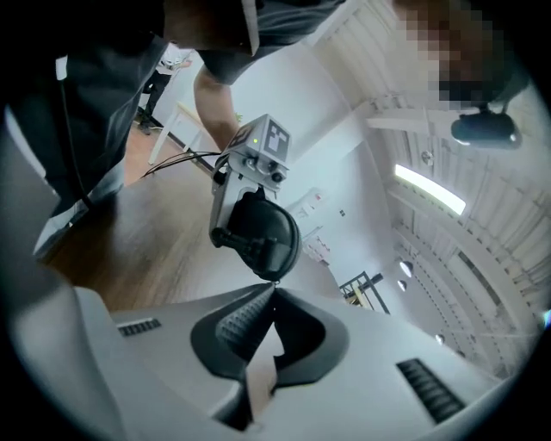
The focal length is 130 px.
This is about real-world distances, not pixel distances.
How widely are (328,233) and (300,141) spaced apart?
7.922 feet

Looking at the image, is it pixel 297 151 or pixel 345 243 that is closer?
pixel 297 151

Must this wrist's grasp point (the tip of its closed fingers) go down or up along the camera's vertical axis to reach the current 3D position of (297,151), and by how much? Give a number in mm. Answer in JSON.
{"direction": "up", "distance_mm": 1267}

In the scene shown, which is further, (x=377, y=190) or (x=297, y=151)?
(x=377, y=190)

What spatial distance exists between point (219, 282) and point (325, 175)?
2769mm

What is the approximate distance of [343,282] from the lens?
4.930 meters

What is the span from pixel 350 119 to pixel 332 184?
1.352 meters

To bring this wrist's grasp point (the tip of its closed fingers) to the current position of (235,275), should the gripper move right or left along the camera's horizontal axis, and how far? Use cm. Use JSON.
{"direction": "left", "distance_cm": 8.7}

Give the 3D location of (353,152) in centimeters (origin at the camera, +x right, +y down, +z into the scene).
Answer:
(162.8, -136.8, 229.4)

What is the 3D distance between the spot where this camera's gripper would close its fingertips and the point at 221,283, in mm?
190

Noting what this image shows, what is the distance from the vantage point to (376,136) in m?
2.032

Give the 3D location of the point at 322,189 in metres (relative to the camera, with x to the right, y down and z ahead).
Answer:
(1.027, -0.623, 2.696)

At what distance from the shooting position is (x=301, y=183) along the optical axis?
2.303 m

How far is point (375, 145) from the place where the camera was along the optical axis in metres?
2.155

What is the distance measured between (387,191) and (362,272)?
6.929 ft

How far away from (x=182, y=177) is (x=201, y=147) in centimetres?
224.9

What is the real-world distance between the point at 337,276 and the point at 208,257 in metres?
5.589

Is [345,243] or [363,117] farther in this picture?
[345,243]

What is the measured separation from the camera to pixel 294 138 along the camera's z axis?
2070 millimetres

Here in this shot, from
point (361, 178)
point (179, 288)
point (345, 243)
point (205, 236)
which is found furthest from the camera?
point (345, 243)

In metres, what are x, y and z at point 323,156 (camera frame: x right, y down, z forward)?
(0.834, -1.066, 2.056)

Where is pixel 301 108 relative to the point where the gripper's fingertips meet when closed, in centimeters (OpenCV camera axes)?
(45.5, -189.3, 168.7)

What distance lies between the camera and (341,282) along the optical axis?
195.25 inches

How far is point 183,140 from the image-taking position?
1.881 metres

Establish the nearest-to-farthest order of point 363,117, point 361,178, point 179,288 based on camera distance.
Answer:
point 179,288 < point 363,117 < point 361,178

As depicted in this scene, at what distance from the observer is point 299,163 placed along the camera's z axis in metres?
2.079

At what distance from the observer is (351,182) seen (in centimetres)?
266.3
